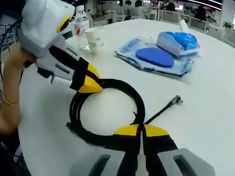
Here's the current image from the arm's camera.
the bottle seen at [79, 19] distance from viewpoint (mm)	296
depth reading for the blue bag seen at [178, 43] (mm)	220
the blue bag seen at [178, 43] / the paper cup seen at [92, 41] distance (mm)	256
the spot at pixel [100, 12] depth (mm)	4246
